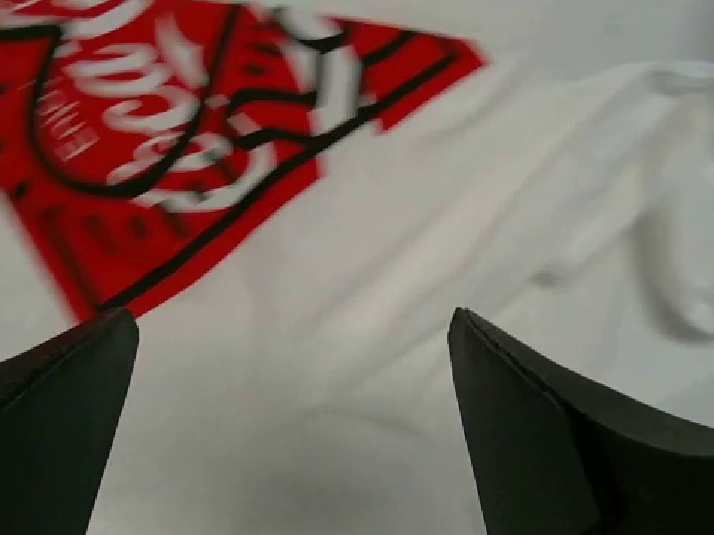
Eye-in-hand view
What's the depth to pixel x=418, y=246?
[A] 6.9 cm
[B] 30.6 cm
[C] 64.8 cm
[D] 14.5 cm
B
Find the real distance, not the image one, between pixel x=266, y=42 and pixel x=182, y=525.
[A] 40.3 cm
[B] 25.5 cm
B
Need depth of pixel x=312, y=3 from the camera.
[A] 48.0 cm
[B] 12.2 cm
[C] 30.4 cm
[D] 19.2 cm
C
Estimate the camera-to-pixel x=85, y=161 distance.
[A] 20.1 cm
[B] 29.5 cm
B
